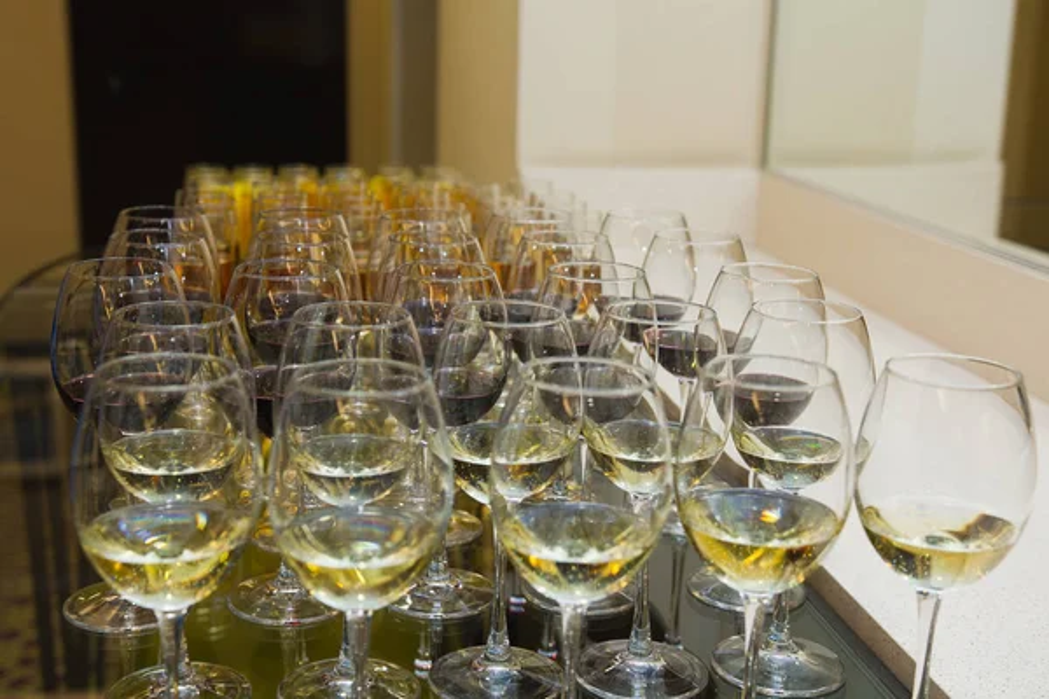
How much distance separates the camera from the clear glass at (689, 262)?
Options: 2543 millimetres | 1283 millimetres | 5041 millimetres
1283 millimetres

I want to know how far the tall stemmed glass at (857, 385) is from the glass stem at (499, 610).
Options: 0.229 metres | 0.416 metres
0.229 metres

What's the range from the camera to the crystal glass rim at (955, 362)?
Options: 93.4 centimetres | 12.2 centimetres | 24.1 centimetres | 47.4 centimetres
93.4 centimetres

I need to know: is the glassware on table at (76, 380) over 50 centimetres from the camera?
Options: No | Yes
Yes

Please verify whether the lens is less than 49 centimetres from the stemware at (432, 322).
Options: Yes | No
No

